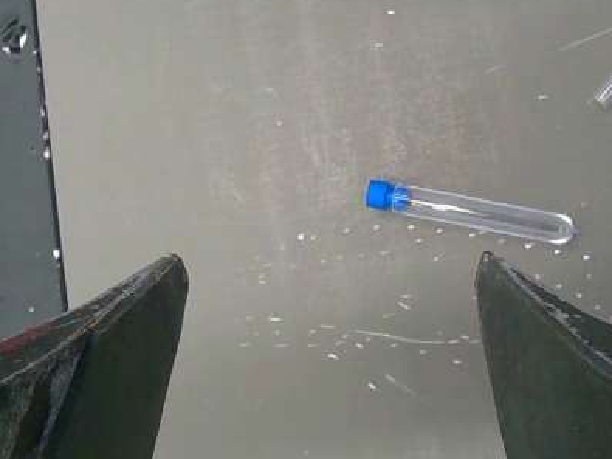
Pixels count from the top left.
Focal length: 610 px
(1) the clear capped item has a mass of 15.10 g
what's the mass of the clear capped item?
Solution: 15.10 g
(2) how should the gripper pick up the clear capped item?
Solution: gently, around the middle
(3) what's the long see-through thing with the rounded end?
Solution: a plastic test tube
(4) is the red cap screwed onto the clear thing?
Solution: the cap is blue, not red
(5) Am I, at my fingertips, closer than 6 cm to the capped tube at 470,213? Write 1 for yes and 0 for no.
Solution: 0
